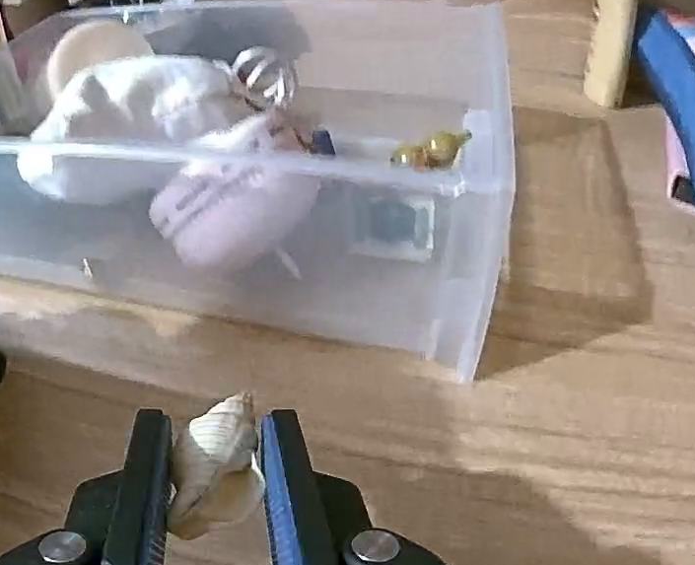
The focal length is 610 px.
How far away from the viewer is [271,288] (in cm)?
20.5

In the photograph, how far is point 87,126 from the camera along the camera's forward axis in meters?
0.196

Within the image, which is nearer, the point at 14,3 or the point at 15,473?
the point at 15,473

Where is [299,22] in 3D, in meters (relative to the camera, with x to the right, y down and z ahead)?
(-0.020, -0.132, 0.291)

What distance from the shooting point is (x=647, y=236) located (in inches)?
10.47

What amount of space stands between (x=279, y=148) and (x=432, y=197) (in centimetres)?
6.6

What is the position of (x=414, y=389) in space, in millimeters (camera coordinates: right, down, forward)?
(23, 36, 202)

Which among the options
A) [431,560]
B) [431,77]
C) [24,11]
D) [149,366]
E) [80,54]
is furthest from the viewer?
[24,11]

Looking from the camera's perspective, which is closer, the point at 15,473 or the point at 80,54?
the point at 15,473

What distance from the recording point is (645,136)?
1.110ft

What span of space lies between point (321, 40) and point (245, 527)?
0.235 m

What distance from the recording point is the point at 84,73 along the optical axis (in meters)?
0.206

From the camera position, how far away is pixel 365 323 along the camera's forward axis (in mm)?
205

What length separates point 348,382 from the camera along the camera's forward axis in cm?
20.5

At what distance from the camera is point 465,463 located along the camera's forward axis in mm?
181

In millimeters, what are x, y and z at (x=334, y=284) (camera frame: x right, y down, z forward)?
(-4, 1, 196)

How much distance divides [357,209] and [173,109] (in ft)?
0.320

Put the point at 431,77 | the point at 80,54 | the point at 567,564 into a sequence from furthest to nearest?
1. the point at 431,77
2. the point at 80,54
3. the point at 567,564

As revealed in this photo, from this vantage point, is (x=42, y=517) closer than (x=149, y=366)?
Yes

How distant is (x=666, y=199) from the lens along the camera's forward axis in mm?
288

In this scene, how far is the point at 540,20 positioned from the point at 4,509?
411mm

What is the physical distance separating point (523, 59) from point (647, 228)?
18.2 cm

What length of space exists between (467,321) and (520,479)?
52 mm
